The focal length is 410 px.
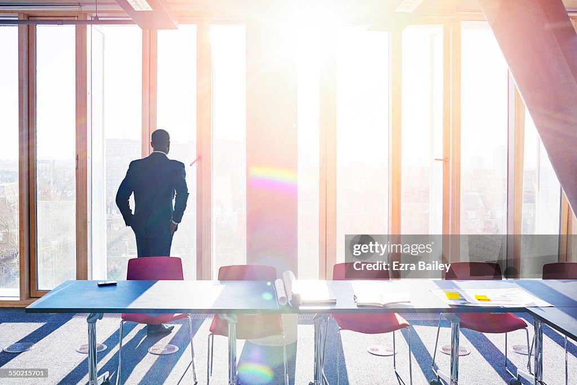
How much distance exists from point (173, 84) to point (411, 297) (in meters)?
3.75

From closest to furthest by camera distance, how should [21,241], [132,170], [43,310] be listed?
[43,310]
[132,170]
[21,241]

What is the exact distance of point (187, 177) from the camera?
493 centimetres

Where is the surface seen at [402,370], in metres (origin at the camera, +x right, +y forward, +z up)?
(0.90, 3.21, -1.41)

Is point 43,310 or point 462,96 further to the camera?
point 462,96

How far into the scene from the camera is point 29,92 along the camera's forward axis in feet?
15.9

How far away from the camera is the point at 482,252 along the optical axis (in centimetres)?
507

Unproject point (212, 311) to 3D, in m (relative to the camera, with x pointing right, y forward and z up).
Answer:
(-0.43, 2.28, -0.67)

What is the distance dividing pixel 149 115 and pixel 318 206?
2.32 metres

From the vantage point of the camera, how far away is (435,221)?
5082 millimetres

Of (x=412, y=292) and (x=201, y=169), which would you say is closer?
(x=412, y=292)

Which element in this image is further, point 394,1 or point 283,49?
point 283,49

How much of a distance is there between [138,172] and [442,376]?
3091 mm

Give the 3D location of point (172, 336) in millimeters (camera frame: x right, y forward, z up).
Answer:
(-1121, 3926, -1391)

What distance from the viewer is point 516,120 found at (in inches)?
195

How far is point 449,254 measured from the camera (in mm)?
5027

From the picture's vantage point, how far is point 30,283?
490cm

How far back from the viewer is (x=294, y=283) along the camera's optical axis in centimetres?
258

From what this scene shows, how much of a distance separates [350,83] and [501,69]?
190 cm

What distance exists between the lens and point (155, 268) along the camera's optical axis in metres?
3.33

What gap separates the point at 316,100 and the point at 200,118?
1420mm

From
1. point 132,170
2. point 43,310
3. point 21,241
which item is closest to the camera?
point 43,310

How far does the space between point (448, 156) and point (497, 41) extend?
9.90 feet
